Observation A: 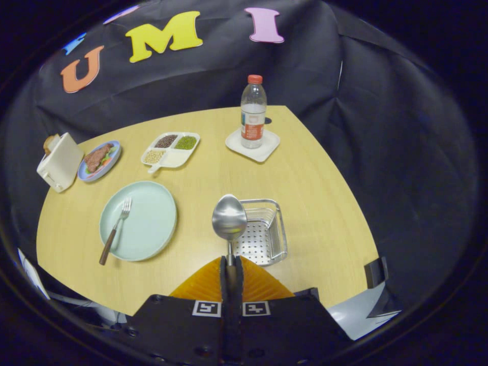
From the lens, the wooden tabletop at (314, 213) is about 32.4 centimetres away.
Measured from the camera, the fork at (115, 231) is 25.4 centimetres away.
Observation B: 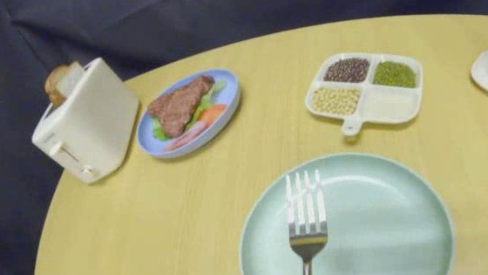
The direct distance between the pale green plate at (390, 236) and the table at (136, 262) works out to 32.1 centimetres.
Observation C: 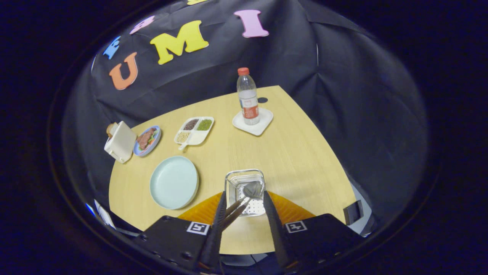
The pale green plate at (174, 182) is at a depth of 32.5 centimetres.
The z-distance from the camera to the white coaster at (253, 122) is 44.0 centimetres.
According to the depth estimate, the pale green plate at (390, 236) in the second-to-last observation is 22.5 centimetres from the camera.
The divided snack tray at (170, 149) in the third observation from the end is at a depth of 43.9 centimetres.
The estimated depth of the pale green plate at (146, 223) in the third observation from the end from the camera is 29.7 centimetres.
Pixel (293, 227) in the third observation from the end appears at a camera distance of 30.4 centimetres.
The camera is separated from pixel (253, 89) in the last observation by 34.1 centimetres.
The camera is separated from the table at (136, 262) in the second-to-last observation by 32.9 centimetres.
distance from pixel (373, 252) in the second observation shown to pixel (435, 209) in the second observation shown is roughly 7.8 centimetres
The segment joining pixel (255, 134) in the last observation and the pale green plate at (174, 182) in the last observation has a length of 33.0 centimetres.
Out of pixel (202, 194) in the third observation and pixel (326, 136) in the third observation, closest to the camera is pixel (202, 194) in the third observation.
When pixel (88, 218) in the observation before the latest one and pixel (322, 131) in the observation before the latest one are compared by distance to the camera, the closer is pixel (322, 131) in the observation before the latest one.
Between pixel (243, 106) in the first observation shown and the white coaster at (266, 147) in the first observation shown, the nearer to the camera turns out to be pixel (243, 106) in the first observation shown.
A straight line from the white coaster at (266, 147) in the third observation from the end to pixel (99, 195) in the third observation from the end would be 53.1 centimetres long.
